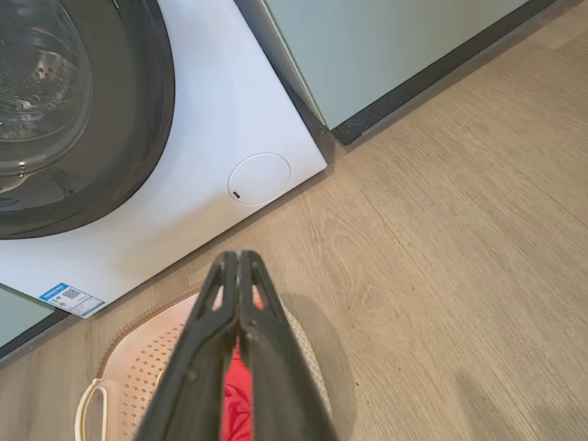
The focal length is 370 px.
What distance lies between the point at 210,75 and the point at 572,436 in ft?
1.818

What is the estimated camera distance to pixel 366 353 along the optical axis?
51.0 cm

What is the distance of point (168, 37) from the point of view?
391 millimetres

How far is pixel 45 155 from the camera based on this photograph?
18.45 inches

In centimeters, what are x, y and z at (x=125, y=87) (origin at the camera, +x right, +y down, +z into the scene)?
(-20.4, -16.1, 41.5)

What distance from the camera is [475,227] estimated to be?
0.539 metres

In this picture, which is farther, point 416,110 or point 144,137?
point 416,110

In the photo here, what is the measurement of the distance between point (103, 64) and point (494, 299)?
542mm

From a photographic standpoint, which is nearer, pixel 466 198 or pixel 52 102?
pixel 52 102

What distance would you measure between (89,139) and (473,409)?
1.832ft

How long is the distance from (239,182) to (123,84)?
25.9 centimetres

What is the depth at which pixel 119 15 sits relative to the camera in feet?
1.166

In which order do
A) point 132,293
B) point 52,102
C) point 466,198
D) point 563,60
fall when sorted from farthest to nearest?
point 132,293, point 563,60, point 466,198, point 52,102

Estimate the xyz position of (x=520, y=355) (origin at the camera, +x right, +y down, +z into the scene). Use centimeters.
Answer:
(24.3, 14.5, 44.4)

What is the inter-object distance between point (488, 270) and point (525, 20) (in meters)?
0.432

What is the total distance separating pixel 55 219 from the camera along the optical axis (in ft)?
1.657

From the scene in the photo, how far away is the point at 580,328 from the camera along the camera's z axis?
1.425 ft

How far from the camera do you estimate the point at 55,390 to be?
712mm

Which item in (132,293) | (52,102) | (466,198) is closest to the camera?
(52,102)

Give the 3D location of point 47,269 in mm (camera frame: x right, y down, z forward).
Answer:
(-442, 90, 608)

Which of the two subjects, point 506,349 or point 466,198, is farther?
point 466,198

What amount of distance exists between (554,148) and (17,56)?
2.331ft

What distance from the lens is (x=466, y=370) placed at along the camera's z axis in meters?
0.457
